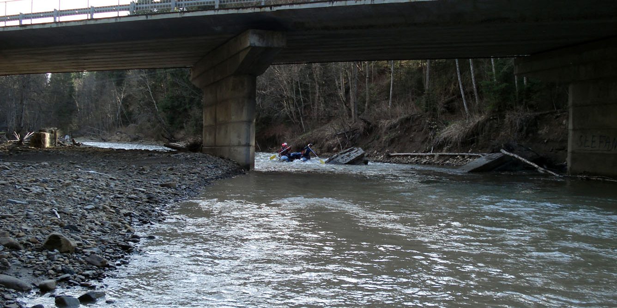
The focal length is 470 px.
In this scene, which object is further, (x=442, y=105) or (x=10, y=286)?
(x=442, y=105)

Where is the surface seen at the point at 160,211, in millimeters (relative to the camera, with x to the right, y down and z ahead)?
(-2621, 1015, 8328)

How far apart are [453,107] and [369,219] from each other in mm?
25510

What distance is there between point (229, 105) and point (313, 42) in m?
4.28

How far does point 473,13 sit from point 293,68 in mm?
26880

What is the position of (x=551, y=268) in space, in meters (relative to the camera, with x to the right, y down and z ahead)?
(2.61, 1.23, 5.07)

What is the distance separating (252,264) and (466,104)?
84.0 feet

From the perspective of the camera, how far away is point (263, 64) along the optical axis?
18125 millimetres

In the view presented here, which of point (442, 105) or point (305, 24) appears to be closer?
point (305, 24)

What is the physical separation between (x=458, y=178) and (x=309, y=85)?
85.7 feet

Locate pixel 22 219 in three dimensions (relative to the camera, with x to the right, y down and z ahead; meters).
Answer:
(-3.49, 0.80, 5.77)

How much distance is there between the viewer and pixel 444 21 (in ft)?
49.1

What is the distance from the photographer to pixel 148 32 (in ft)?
56.6

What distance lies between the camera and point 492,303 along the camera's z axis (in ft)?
13.1

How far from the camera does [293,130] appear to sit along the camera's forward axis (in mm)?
43000

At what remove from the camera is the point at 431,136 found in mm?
28188

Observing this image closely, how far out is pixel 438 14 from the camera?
14539 millimetres

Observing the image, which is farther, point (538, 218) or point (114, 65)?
point (114, 65)

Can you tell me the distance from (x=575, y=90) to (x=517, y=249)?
1469cm

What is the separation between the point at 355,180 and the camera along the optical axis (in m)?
16.2

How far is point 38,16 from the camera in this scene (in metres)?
18.0

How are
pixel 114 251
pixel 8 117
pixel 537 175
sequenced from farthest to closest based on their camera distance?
1. pixel 8 117
2. pixel 537 175
3. pixel 114 251

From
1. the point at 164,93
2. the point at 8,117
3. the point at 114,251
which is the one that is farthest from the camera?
the point at 164,93
